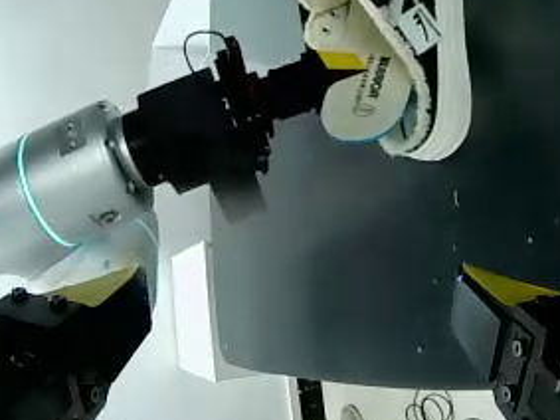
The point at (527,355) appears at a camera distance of 2.7 in.
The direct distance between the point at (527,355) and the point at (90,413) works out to 3.7 in.
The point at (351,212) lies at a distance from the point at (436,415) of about 45.1 in.
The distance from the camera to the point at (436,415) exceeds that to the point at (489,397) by 7.2 in.
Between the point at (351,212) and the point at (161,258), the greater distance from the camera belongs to the point at (161,258).
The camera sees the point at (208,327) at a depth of 50.1 in.
